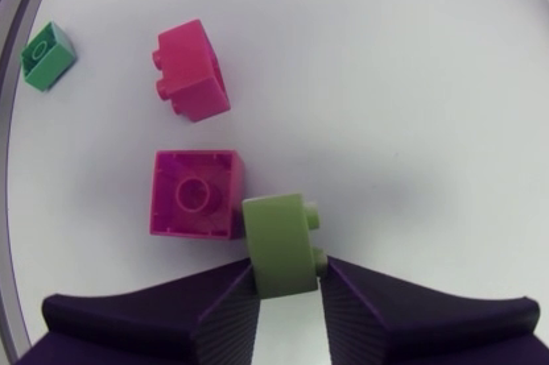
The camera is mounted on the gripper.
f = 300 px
<question>Seen from the camera, does reaching the lime-green brick near 279,219 from its left put the hand between the magenta brick near 192,86 and the lime-green brick near 279,219?</question>
<answer>yes</answer>
<question>Which way should I push the magenta brick near 192,86 to get it farther from the lime-green brick near 279,219: left or right, from the camera's view?</question>
<answer>left</answer>
